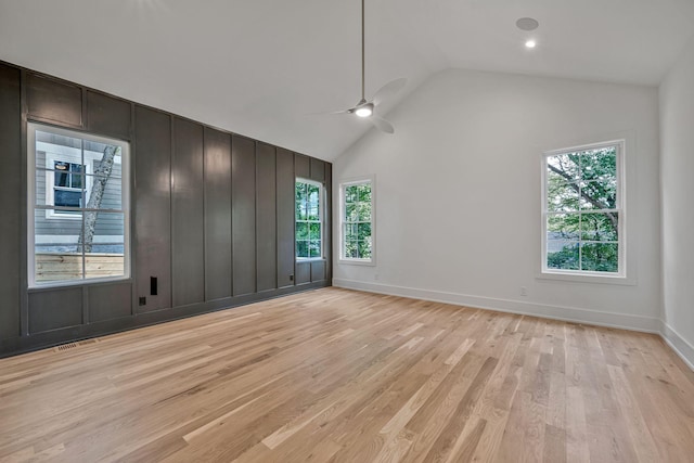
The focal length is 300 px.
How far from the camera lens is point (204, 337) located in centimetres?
350

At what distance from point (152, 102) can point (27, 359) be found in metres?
3.13

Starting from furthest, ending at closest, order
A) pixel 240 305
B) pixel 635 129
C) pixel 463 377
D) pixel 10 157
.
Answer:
pixel 240 305
pixel 635 129
pixel 10 157
pixel 463 377

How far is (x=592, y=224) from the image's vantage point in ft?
13.5

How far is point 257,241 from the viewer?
17.7ft

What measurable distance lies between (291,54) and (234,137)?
1682mm

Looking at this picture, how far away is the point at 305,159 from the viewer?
6.31 m

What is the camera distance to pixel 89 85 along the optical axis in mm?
3496

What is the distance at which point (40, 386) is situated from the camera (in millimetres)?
2383

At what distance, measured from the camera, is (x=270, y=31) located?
367 cm

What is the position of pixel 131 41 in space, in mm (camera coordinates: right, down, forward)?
(-2273, -2004, 3219)

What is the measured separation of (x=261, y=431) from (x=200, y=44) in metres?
3.92

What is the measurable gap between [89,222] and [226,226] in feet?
5.62

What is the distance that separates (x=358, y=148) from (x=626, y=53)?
420 centimetres

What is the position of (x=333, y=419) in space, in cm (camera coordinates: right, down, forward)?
(-9, 120, 195)

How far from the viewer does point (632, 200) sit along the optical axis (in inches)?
148

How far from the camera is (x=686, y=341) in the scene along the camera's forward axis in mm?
2816

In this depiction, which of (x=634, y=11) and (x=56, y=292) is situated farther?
(x=56, y=292)

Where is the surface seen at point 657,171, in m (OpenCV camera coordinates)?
(3.70, -0.71, 3.63)

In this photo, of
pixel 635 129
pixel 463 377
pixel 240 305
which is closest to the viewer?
pixel 463 377

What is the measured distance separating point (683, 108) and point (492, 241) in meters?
2.47

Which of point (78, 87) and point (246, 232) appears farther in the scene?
point (246, 232)

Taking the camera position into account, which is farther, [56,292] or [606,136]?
[606,136]
